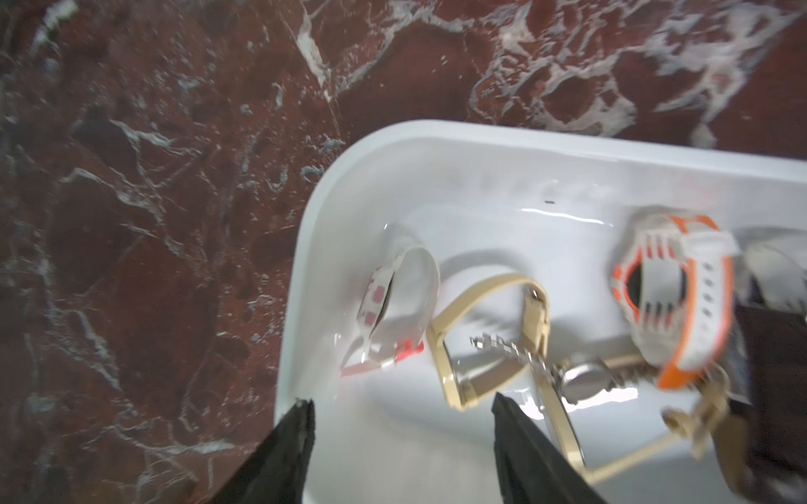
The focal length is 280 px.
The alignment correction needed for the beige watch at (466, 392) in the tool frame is 3.4 centimeters to the right and 4.1 centimeters down.
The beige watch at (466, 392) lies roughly 6.6 centimeters from the fingertips.
